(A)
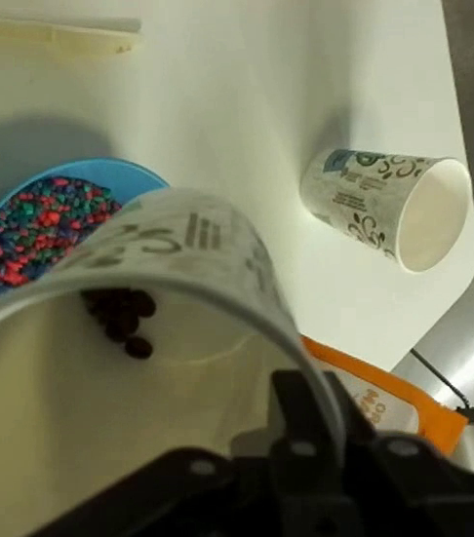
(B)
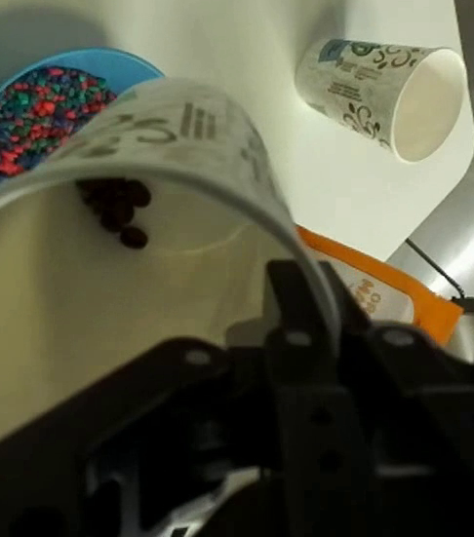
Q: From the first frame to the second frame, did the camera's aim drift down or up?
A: down
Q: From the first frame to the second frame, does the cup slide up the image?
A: yes
